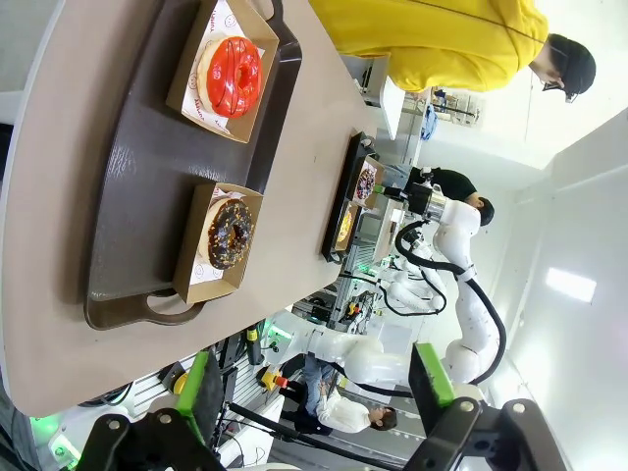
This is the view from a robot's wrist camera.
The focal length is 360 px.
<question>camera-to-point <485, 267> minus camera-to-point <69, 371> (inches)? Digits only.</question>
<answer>183.1</answer>
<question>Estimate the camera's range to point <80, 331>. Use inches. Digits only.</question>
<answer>11.2</answer>
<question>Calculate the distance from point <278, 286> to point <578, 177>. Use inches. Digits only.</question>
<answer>143.5</answer>
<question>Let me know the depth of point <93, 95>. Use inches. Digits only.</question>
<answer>9.2</answer>
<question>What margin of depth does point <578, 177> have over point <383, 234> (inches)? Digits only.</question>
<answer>15.9</answer>
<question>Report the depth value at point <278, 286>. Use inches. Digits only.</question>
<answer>29.5</answer>
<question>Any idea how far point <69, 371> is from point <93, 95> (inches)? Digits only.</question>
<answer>10.1</answer>
